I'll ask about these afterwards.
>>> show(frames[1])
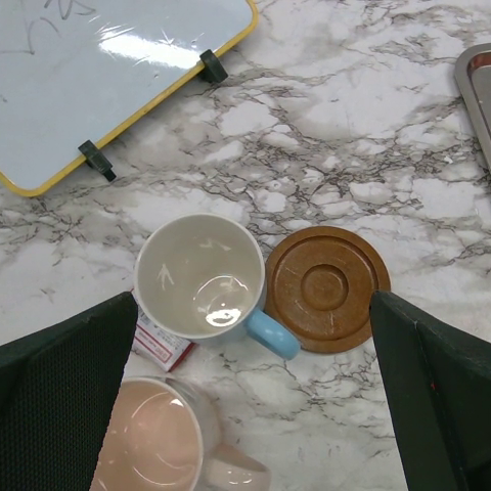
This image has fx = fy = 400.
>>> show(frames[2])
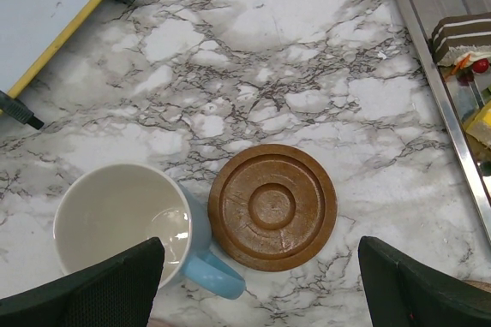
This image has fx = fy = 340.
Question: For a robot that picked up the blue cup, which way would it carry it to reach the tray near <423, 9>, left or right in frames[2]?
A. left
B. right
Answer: B

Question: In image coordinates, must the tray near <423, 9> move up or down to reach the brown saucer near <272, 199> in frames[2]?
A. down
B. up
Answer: A

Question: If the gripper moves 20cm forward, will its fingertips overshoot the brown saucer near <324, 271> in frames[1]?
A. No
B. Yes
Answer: B

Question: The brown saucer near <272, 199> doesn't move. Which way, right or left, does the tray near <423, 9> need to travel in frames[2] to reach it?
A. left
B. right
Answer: A

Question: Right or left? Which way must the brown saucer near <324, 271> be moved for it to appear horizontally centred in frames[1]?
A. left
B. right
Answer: A

